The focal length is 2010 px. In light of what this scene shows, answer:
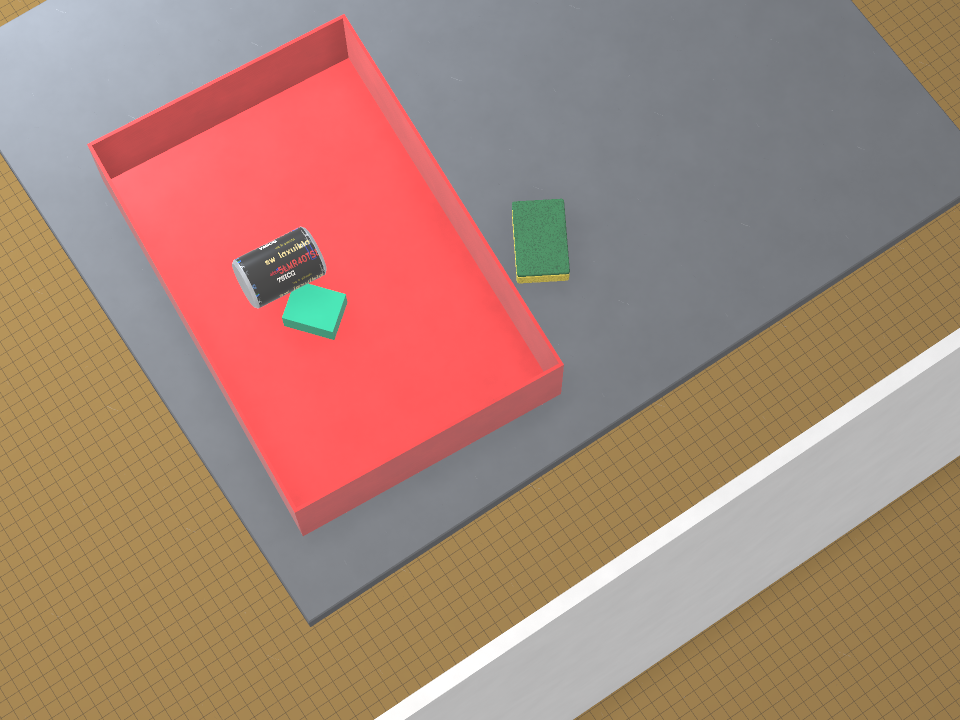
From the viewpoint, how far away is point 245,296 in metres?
2.79

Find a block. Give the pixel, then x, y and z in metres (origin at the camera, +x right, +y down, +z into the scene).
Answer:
(315, 310), at (-0.225, -0.068, 2.749)

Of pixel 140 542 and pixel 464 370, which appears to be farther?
pixel 140 542

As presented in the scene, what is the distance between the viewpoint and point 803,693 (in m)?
3.32

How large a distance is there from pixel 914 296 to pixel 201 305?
1386 millimetres

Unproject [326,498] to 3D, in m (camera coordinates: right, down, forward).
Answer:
(-0.198, 0.178, 2.586)

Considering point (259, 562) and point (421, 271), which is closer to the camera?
point (421, 271)

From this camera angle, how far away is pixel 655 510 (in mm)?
3427

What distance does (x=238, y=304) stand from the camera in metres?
2.79

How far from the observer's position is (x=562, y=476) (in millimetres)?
3448

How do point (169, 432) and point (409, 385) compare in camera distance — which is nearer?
point (409, 385)

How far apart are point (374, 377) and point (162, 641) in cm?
84.6

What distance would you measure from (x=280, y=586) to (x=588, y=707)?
1.821 feet

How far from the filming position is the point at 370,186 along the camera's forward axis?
2846 mm

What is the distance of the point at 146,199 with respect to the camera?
111.87 inches

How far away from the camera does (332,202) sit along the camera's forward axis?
9.311 feet

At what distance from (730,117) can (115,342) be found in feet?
4.05

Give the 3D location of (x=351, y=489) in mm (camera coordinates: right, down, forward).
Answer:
(-167, 168, 2610)
